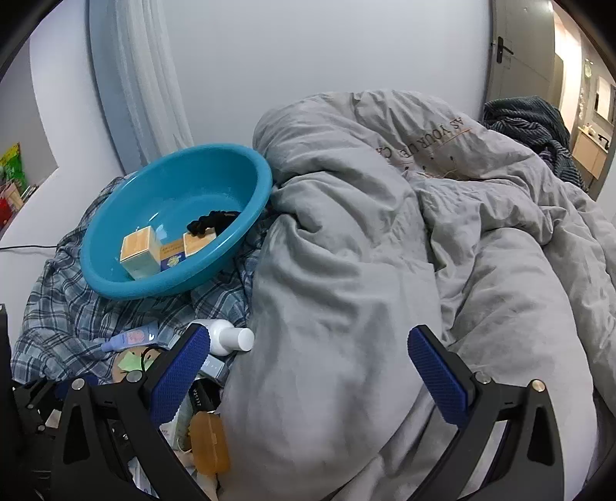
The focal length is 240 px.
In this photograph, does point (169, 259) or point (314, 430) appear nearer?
point (314, 430)

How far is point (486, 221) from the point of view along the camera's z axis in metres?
0.257

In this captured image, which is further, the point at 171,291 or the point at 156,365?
the point at 171,291

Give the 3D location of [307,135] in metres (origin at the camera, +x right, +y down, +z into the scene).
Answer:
(0.002, -0.190, 0.336)

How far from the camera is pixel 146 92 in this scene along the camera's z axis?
550 millimetres

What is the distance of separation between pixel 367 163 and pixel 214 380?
12.53 inches

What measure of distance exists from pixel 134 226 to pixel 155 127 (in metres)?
0.569

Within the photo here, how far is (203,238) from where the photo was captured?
1.038ft

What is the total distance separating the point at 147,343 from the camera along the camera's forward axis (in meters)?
0.253

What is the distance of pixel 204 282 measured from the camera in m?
0.300

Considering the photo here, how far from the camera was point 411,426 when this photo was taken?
13.8cm

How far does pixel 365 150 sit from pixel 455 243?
18.4cm

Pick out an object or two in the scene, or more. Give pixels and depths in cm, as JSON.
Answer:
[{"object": "grey duvet", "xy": [347, 270], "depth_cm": 19.8}]

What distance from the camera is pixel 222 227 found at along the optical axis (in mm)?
330

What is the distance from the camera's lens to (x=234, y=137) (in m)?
1.296

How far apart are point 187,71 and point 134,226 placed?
1.172 meters

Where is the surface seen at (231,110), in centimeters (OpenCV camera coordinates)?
(-44.2, -86.9, 115.6)

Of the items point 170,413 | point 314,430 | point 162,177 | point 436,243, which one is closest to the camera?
point 170,413
